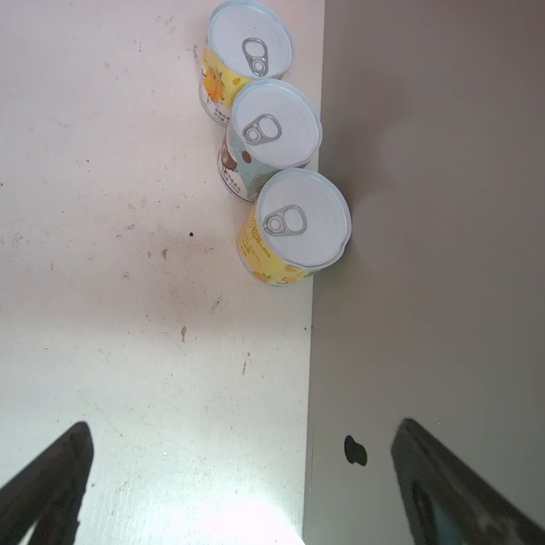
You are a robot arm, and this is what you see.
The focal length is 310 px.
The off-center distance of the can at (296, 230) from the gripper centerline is 44 millimeters to the right.
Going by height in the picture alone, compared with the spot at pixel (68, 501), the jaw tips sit higher.
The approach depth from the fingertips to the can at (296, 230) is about 150 millimeters.
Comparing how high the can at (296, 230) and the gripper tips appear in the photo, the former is higher.
